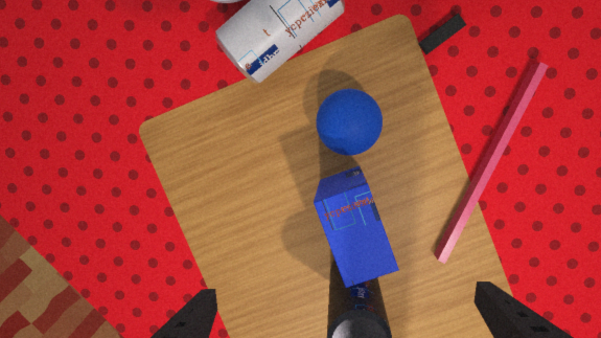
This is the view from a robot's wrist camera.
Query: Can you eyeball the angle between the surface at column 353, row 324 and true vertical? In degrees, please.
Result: About 90°.
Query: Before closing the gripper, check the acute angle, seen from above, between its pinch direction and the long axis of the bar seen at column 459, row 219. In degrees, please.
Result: About 65°.
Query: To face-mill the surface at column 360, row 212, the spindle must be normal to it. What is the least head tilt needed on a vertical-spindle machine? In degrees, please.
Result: About 0°.
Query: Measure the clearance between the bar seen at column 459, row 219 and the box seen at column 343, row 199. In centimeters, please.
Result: About 6.6 centimeters.
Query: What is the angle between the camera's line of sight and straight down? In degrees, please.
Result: About 10°.
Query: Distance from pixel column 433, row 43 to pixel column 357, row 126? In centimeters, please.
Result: About 13.3 centimeters.
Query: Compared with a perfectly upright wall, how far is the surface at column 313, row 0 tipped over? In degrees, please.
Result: About 65°.
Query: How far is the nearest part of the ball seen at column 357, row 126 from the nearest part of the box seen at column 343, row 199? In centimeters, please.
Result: About 1.7 centimeters.
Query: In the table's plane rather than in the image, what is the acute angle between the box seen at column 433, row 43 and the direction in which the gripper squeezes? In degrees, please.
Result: About 36°.
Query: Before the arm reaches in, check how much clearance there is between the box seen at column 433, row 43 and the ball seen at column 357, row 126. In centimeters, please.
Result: About 8.1 centimeters.
